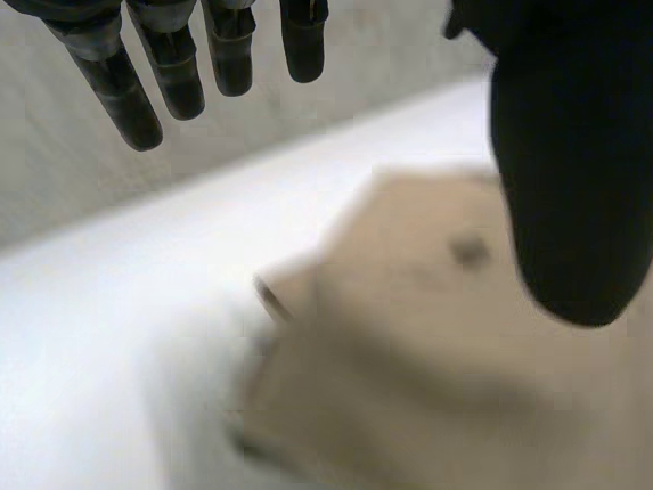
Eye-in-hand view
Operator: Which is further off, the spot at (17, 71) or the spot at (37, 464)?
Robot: the spot at (17, 71)
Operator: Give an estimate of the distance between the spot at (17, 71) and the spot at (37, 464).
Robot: roughly 46.6 cm
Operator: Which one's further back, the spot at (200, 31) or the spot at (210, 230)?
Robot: the spot at (200, 31)
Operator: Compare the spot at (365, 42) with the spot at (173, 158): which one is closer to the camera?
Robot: the spot at (173, 158)
